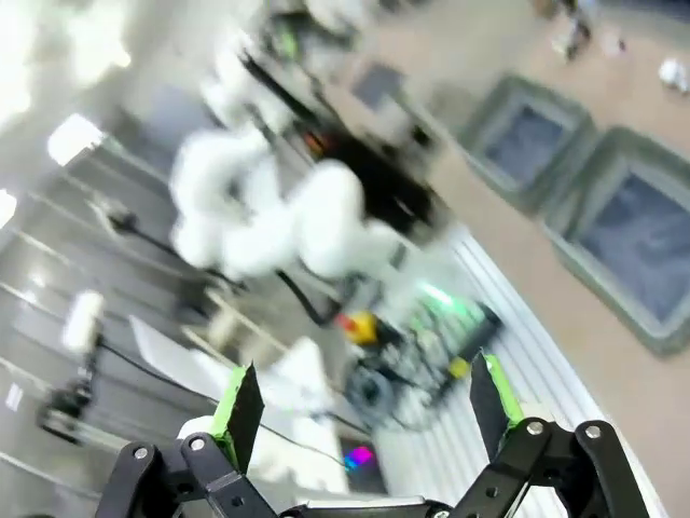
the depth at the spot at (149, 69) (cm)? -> 492.3 centimeters
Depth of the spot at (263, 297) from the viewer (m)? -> 2.949 meters
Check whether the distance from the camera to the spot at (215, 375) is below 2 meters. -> yes
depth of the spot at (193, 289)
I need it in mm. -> 3683 millimeters
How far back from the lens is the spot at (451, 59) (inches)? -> 114.6 inches
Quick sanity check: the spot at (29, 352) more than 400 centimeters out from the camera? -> no
